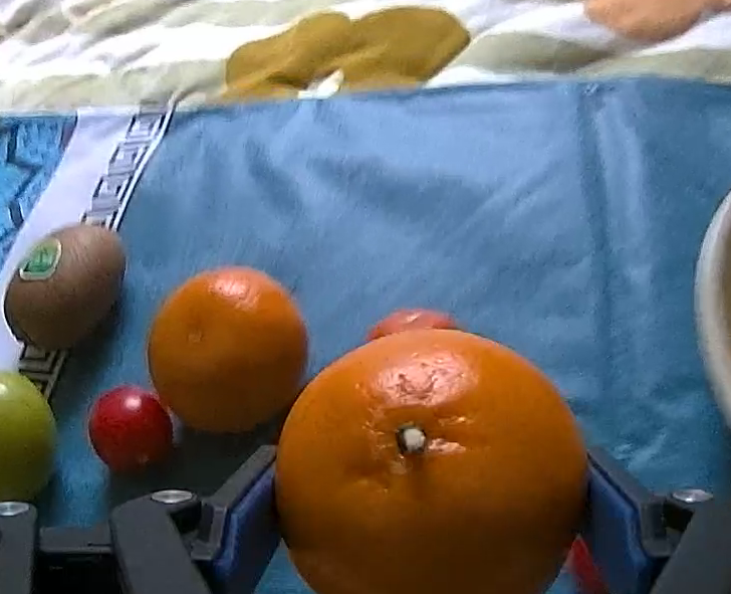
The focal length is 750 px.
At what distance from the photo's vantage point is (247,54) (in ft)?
2.59

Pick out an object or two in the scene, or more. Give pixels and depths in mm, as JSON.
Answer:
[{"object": "kiwi", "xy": [62, 281], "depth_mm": 295}, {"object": "small red fruit", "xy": [132, 426], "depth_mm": 258}]

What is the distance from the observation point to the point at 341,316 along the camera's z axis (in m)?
0.30

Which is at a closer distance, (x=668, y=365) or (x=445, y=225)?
(x=668, y=365)

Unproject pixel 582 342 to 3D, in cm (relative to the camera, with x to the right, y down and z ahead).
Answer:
(8.0, 1.7, 26.7)

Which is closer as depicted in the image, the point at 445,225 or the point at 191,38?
the point at 445,225

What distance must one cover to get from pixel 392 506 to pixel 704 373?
17.7cm

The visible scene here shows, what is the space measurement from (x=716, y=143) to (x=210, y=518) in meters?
0.30

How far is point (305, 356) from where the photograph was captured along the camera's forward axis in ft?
0.87

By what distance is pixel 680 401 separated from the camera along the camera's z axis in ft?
0.79

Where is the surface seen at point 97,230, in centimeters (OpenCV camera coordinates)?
(-12.0, -2.9, 32.0)

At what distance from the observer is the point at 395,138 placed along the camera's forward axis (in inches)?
14.11

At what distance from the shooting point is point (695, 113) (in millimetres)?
331

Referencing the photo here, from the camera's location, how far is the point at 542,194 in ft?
1.04

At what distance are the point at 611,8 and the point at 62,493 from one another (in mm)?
691

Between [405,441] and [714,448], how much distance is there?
15.9 cm

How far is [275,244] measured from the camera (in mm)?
330

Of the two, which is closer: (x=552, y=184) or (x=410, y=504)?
(x=410, y=504)
